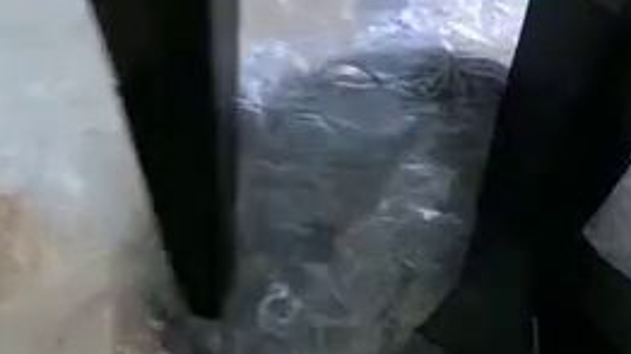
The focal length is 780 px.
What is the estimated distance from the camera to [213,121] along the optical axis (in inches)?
3.69

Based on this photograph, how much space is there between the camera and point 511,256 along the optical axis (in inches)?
3.65

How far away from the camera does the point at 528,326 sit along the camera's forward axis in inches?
2.95

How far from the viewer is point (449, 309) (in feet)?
0.259

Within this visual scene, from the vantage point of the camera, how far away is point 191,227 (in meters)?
0.100
